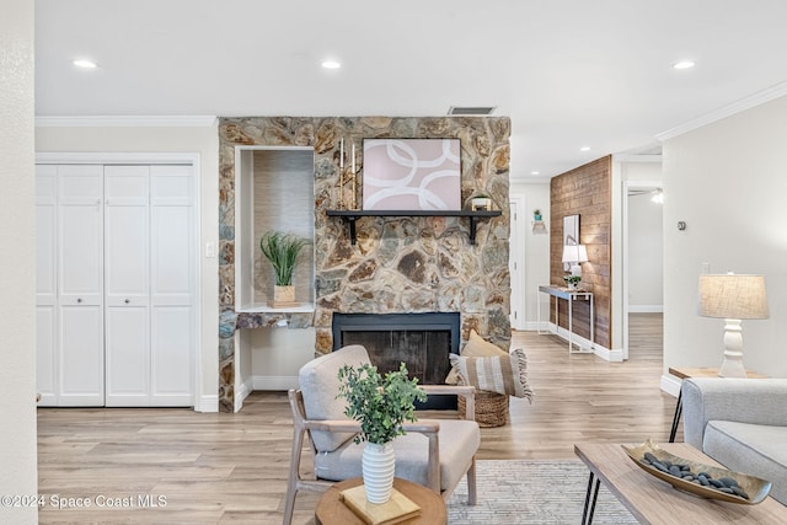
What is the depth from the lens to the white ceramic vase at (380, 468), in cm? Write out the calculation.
Edge pixels: (378, 444), (378, 504)
Actual size across the line of sight ≈ 20.7 cm
Size in the image = 504 − 444 = 60 px
Focal length ≈ 480 px
Depth = focal length × actual size ÷ size in the image = 480 × 20.7 ÷ 60 = 165.6 cm
